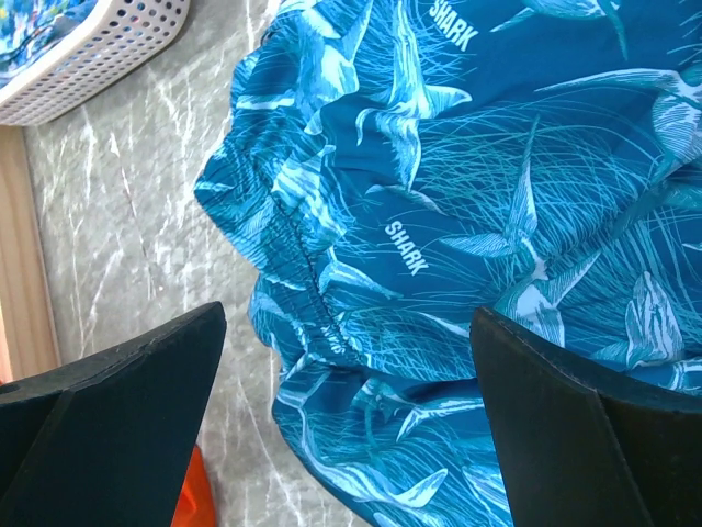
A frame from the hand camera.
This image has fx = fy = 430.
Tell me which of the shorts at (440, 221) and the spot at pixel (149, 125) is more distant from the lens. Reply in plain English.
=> I think the spot at pixel (149, 125).
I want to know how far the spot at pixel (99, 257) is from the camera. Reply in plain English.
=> About 47.6 cm.
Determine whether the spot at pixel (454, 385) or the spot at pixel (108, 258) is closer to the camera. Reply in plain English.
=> The spot at pixel (454, 385) is closest.
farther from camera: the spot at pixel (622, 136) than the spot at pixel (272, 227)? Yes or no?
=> No.
